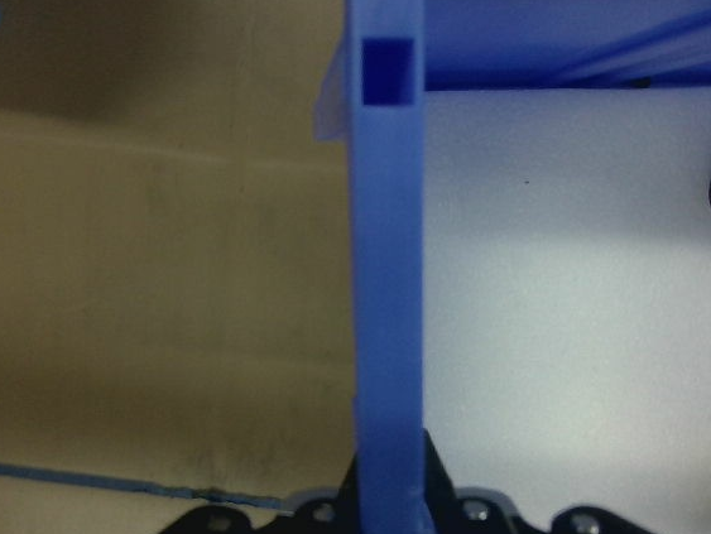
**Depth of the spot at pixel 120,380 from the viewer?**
Around 38.6 centimeters.

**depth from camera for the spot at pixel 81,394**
Around 38.9 centimeters.

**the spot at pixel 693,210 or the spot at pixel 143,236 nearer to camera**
The spot at pixel 693,210.

